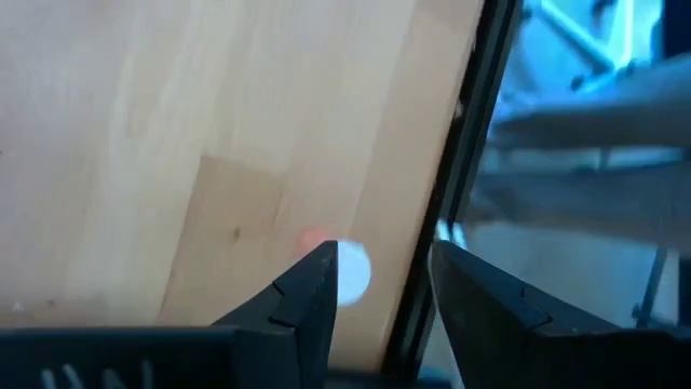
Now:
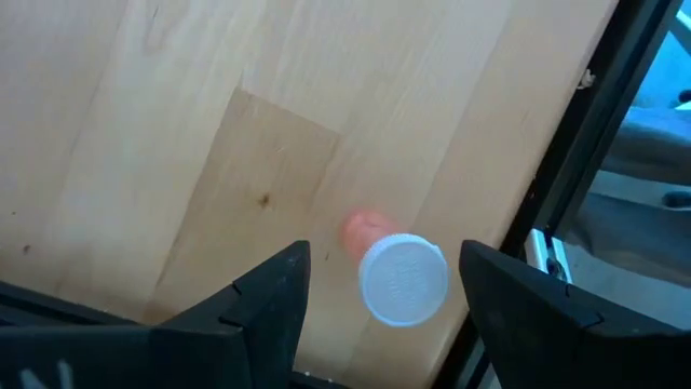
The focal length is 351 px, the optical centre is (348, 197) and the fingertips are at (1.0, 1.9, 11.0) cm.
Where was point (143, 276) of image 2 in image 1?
[146, 308]
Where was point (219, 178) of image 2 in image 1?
[199, 223]
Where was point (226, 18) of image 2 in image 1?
[189, 103]
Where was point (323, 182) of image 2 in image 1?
[278, 213]
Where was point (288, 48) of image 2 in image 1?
[238, 119]
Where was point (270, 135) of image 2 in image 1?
[233, 185]
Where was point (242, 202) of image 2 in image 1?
[219, 238]
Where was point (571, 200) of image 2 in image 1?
[462, 195]
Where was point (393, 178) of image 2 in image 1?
[329, 202]
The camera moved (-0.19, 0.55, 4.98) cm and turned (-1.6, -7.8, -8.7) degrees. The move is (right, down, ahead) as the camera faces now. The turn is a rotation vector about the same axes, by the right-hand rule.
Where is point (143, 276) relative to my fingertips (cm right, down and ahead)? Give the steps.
Match in image 1: (146, 308)
Lens distortion: small
Without the rotation = (146, 308) rotated by (1.6, 7.8, 8.7) degrees = (194, 264)
Shift in x = 194 - 143 = 51 px
Pixels from centre = 194 - 348 = -154 px
Depth = (focal length · move right - pixels from centre · move ahead) / shift = (351 · (-0.19) - (-154) · 4.98) / 51 = (-66.69 - (-766.92)) / 51 = 700.23 / 51 = 13.7 cm
Right of the camera = (x - centre x) · depth / focal length = (143 - 348) · 13.7 / 351 = -8.0 cm
Down from the camera = (y - centre y) · depth / focal length = (276 - 197) · 13.7 / 351 = 3.1 cm
Offset = (right, down, depth) - fingertips = (-8.0, 3.1, 13.7) - (1.0, 1.9, 11.0) = (-9.0, 1.2, 2.7) cm
Would closing now pinch that exact spot? no
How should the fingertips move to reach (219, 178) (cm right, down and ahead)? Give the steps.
Match in image 1: (199, 223)
Lens distortion: small
Without the rotation = (199, 223) rotated by (1.6, 7.8, 8.7) degrees = (251, 194)
Shift in x = 251 - 219 = 32 px
Pixels from centre = 251 - 348 = -97 px
Depth = (focal length · move right - pixels from centre · move ahead) / shift = (351 · (-0.19) - (-97) · 4.98) / 32 = (-66.69 - (-483.06)) / 32 = 416.37 / 32 = 13.0 cm
Right of the camera = (x - centre x) · depth / focal length = (219 - 348) · 13.0 / 351 = -4.8 cm
Down from the camera = (y - centre y) · depth / focal length = (178 - 197) · 13.0 / 351 = -0.7 cm
Offset = (right, down, depth) - fingertips = (-4.8, -0.7, 13.0) - (1.0, 1.9, 11.0) = (-5.8, -2.6, 2.0) cm
Would closing now pinch that exact spot? no
